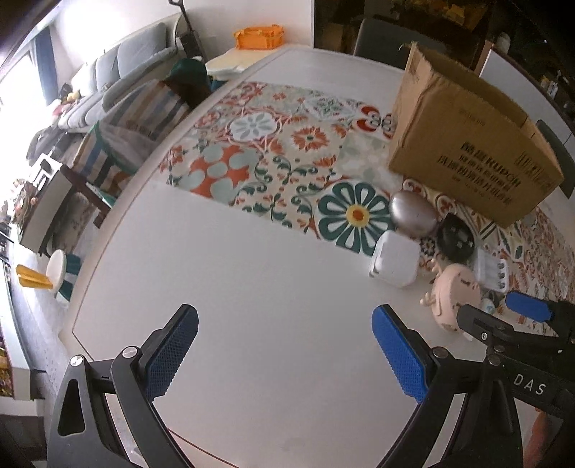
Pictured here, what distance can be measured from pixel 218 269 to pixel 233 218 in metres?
0.058

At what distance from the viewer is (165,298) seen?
204 millimetres

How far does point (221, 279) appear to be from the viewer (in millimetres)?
211

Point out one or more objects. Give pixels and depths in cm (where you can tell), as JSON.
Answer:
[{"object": "brown cardboard box", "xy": [464, 143]}, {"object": "white table", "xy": [223, 288], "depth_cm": 20.8}, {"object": "floral patterned mat", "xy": [273, 157], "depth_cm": 26.8}]

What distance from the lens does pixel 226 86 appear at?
14.13 inches

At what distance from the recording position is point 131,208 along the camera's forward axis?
0.251 m

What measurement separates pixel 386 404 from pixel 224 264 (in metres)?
0.217

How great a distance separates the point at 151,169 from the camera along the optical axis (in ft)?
0.900

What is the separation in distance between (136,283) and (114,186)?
0.221 metres

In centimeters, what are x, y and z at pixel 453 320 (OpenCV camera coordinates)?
(15.5, 7.0, 15.1)

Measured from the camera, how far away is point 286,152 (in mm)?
271

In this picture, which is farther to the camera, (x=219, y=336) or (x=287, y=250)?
(x=287, y=250)

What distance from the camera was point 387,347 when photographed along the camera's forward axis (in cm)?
8.8

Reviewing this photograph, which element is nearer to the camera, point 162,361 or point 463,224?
point 162,361

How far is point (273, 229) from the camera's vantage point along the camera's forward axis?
0.751 ft

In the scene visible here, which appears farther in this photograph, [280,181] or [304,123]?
[304,123]

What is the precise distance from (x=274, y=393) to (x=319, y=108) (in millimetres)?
392

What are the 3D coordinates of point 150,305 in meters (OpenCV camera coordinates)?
(-0.146, 0.065, 0.202)
